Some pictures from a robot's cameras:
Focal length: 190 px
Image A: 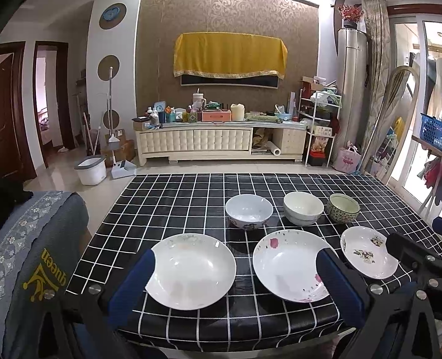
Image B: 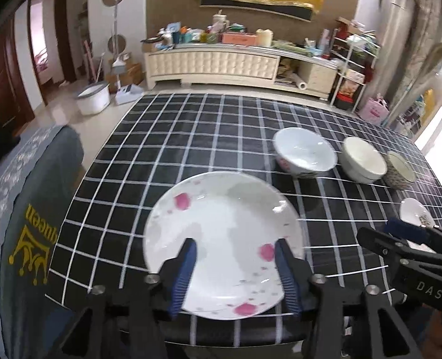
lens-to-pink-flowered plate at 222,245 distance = 21.7 centimeters
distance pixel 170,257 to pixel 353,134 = 55.6 centimeters
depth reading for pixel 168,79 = 146.0 centimeters
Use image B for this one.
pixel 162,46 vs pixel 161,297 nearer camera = pixel 161,297
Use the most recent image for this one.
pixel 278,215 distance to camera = 23.0 centimeters
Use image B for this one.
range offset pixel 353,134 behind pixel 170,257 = 24.3 centimeters
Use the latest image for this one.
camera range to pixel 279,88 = 151.9 centimeters
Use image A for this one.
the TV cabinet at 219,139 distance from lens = 177.4 centimeters
